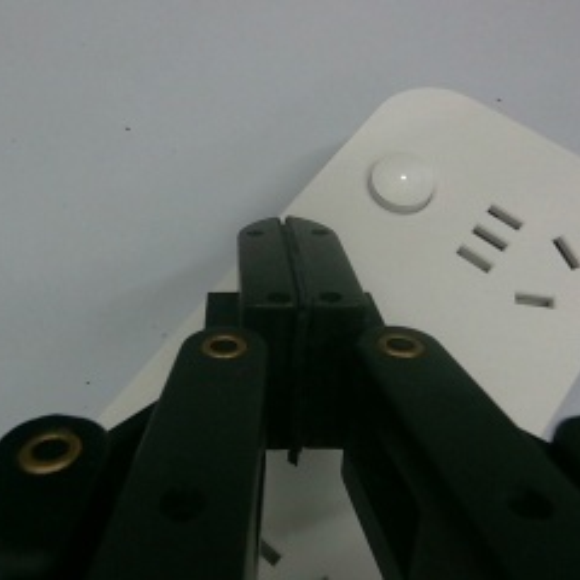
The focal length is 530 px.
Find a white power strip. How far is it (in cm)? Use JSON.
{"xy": [460, 291], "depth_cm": 11.0}
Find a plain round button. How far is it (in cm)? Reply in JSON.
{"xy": [402, 182], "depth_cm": 12.0}
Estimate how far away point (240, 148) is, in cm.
16.4
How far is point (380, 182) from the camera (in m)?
0.12
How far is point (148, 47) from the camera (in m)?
0.18
